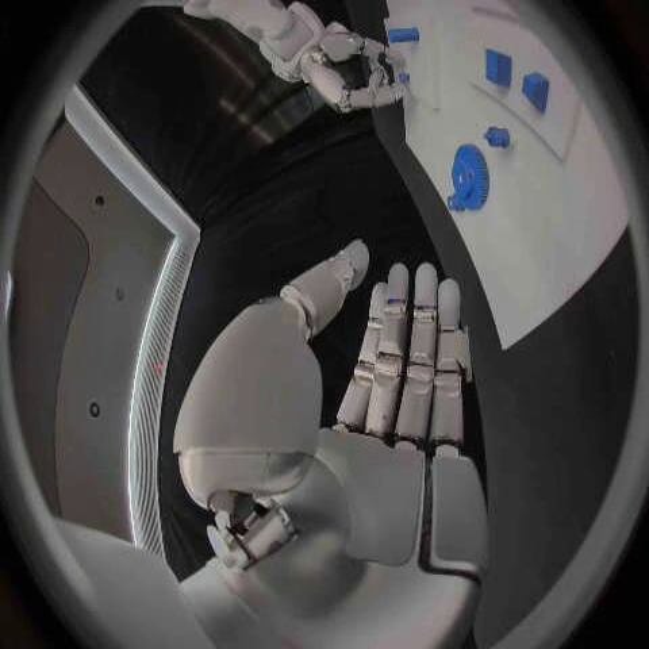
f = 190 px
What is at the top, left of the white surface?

It is another robotic hand, reaching toward the white surface.

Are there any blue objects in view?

Yes, there are several.

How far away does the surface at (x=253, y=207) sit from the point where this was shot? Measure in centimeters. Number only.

115.0

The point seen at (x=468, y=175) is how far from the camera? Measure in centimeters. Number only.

12.8

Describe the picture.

A fisheye view shows a pale robotic hand with its fingers extended over a dark background, with a second robotic hand near a white surface holding several blue parts, including a round toothed one.

